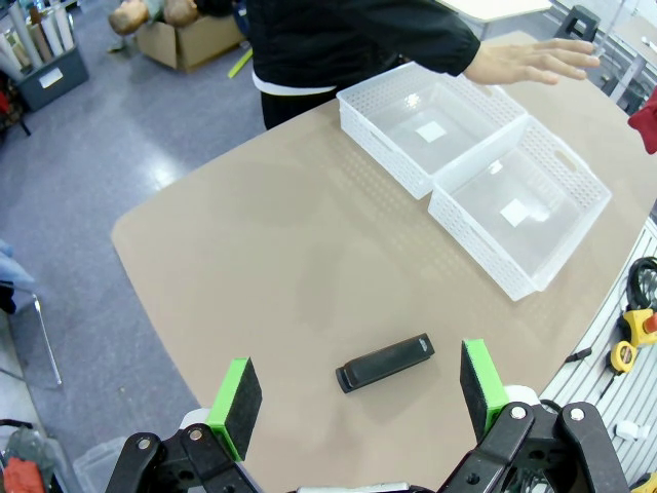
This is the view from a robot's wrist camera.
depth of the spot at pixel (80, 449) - 110 centimeters
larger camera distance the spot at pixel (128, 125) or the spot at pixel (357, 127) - the spot at pixel (128, 125)
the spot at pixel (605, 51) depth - 238 centimeters
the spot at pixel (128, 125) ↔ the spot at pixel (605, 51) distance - 391 centimeters
